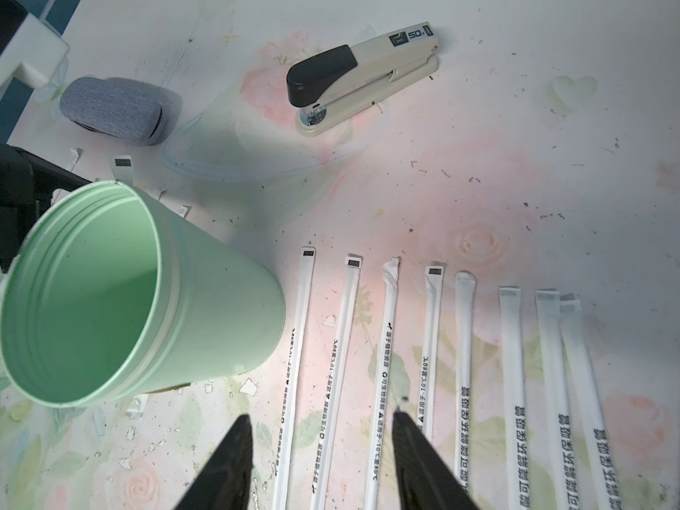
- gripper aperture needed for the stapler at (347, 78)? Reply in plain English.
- The width across the stapler at (347, 78) works out to 5.8cm.
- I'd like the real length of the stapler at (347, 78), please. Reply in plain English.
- A ruler laid along the stapler at (347, 78) would read about 14.5cm.
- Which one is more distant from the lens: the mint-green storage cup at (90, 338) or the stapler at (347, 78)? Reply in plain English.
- Between the stapler at (347, 78) and the mint-green storage cup at (90, 338), the one that lies farther from the camera is the stapler.
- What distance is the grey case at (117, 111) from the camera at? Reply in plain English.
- Along the camera's viewing axis, the grey case at (117, 111) is 36.5cm out.
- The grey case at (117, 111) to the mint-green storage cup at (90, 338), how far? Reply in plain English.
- The actual distance between the grey case at (117, 111) and the mint-green storage cup at (90, 338) is close to 28.4cm.
